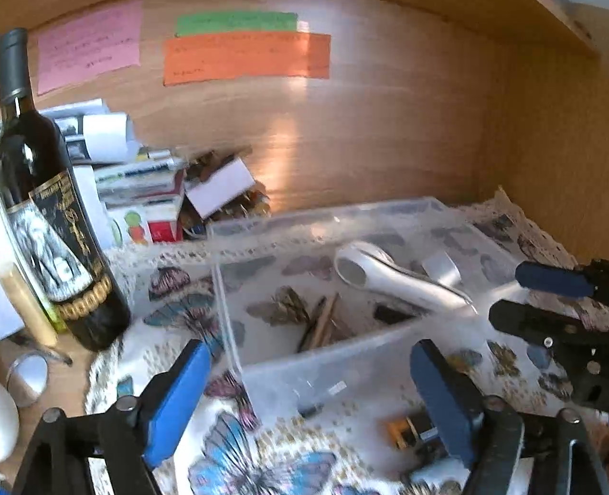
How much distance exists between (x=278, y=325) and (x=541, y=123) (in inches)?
18.81

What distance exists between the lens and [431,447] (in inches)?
6.10

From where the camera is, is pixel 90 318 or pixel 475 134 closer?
pixel 90 318

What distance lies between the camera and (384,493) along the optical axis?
0.131 m

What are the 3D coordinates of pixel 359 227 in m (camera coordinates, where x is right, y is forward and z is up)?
(0.073, 0.385, 0.027)

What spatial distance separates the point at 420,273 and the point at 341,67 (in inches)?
11.07

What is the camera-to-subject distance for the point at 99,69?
0.767ft

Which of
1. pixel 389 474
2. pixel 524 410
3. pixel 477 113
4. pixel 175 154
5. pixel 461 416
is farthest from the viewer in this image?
pixel 477 113

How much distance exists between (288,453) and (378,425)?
65 millimetres

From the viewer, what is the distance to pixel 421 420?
0.168m

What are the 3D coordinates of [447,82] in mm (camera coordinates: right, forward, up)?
(226, 376, 269)

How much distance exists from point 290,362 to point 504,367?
208 mm

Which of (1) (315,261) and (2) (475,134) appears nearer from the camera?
(1) (315,261)

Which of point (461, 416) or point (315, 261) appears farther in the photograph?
point (315, 261)

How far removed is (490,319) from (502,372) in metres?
0.126

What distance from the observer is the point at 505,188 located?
419 mm

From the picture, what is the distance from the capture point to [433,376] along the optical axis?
84mm

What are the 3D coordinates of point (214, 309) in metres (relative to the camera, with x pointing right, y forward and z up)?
(-0.085, 0.261, -0.057)

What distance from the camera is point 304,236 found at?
14.17 inches

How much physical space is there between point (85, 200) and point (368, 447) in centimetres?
29.3

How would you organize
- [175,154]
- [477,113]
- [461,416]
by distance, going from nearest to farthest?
1. [461,416]
2. [175,154]
3. [477,113]

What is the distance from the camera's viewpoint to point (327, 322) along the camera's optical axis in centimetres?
23.9

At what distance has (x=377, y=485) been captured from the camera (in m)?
0.136
